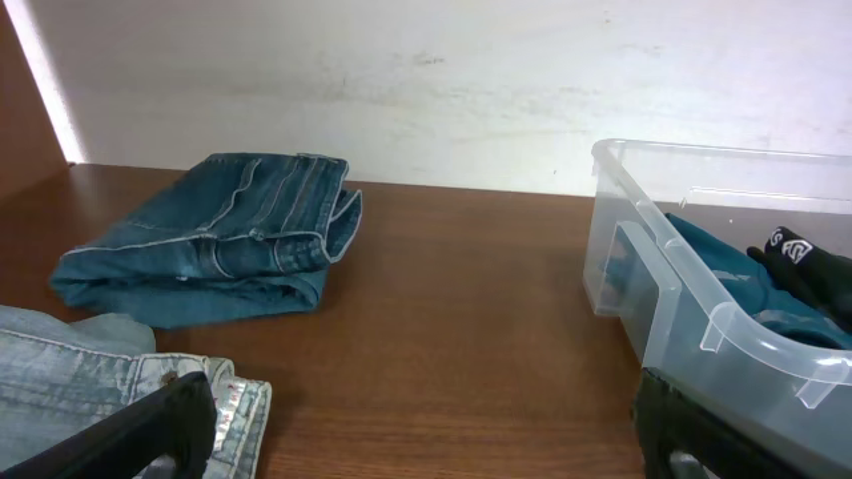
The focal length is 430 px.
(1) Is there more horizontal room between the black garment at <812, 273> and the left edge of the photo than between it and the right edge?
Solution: Yes
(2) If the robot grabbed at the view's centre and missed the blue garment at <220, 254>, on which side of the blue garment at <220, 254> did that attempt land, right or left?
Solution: Right
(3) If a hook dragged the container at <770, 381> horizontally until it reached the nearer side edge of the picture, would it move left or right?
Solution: Right
